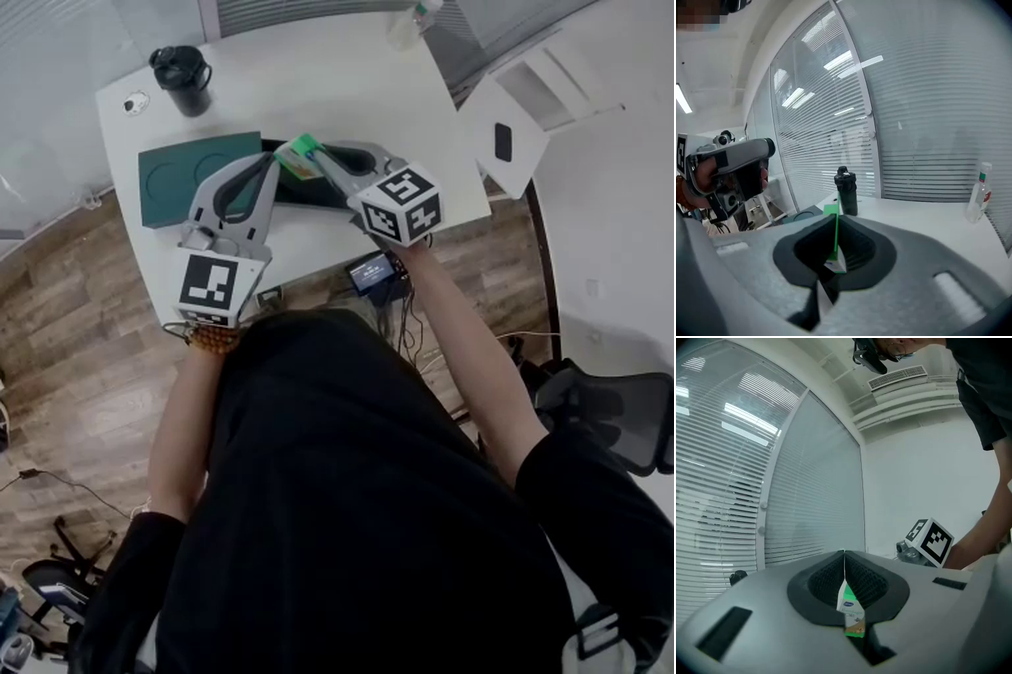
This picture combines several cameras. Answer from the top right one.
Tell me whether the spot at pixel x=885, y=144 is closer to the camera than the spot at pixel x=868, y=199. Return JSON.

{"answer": true}

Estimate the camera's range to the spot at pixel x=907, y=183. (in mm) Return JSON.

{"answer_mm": 457}

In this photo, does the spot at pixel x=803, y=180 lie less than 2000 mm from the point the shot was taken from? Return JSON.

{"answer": true}

